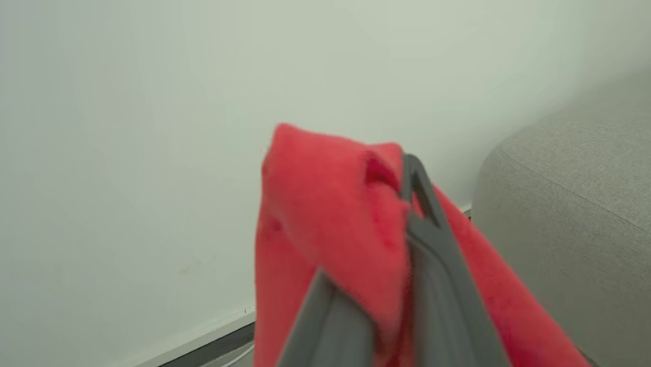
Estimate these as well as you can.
What's the camera depth reading for pixel <350, 12>, in metres?
0.542 metres
How far away from the viewer does pixel <348, 54> sit, in metres?
0.569 metres
Is the camera closer to pixel <513, 256> than to pixel <161, 336>? Answer yes or no.
yes
Which is the more faraway one, pixel <302, 56> or pixel <193, 5>?
pixel <302, 56>
What is the depth value of pixel <212, 73>, in metres?
0.510 metres
Measure pixel <193, 5> to pixel <212, 73>, straight line. I need it in metres.
0.083 metres
